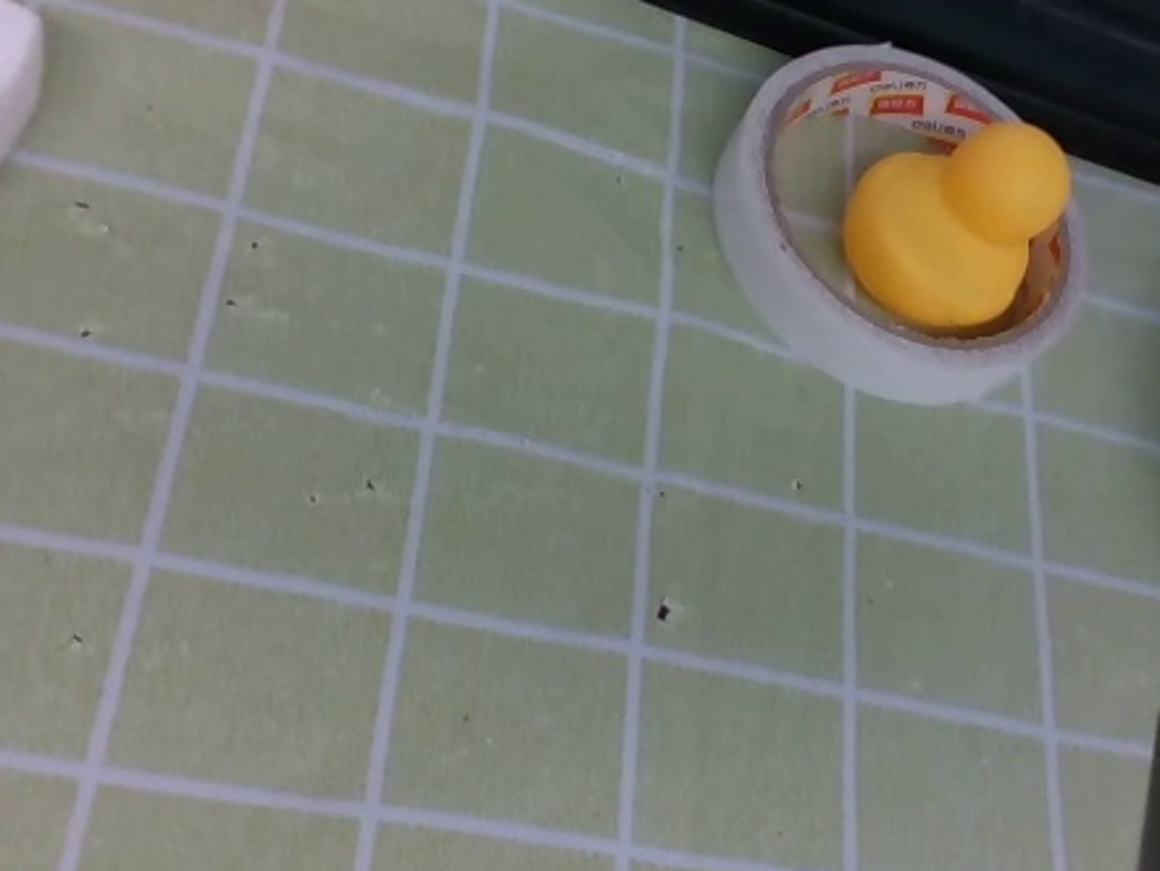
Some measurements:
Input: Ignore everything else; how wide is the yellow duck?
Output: 55 millimetres
